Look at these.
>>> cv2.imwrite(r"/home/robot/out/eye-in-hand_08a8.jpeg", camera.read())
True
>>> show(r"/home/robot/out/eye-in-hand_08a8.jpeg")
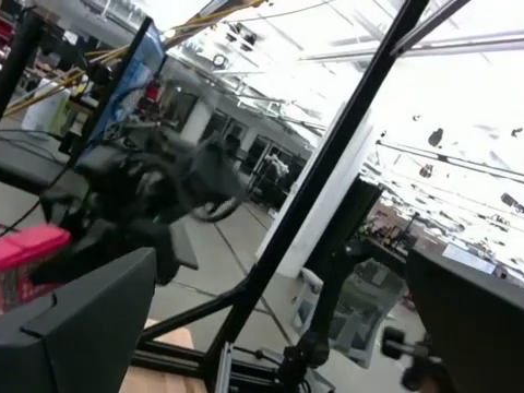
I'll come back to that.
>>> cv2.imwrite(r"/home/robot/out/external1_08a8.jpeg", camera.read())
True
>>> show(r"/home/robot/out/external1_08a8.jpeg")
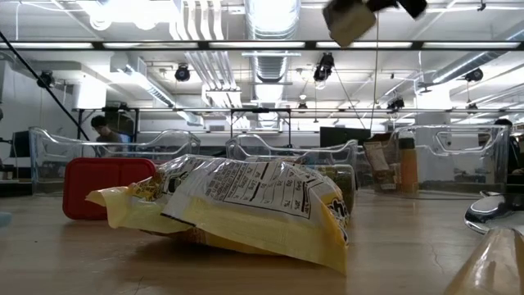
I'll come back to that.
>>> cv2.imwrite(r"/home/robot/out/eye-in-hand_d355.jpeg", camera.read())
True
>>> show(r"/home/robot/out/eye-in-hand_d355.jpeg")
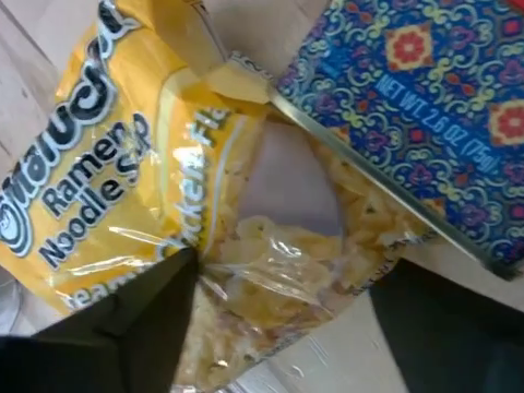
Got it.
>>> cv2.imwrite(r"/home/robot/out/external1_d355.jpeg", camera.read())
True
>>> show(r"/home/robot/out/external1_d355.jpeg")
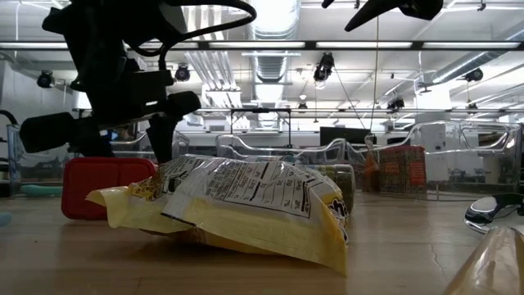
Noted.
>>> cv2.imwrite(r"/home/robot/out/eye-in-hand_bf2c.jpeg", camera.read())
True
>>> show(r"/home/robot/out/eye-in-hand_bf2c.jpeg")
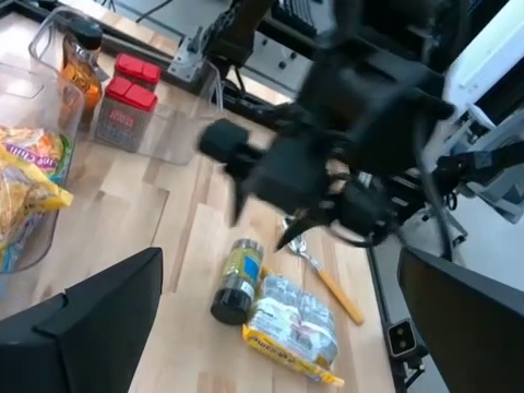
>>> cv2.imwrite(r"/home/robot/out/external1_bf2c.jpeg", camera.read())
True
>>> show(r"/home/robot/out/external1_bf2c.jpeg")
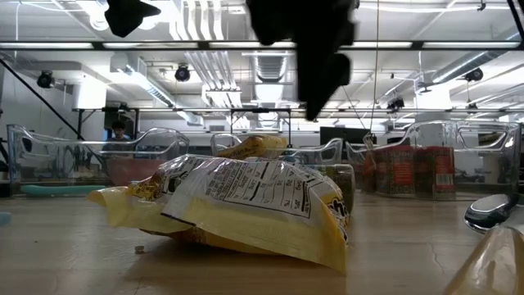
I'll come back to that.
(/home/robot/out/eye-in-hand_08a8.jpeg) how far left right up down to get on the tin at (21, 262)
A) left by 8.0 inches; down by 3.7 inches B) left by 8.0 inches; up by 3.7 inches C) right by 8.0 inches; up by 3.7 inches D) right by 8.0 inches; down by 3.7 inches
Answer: A)
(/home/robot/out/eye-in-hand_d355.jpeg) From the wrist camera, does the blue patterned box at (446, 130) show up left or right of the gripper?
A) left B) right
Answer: B)
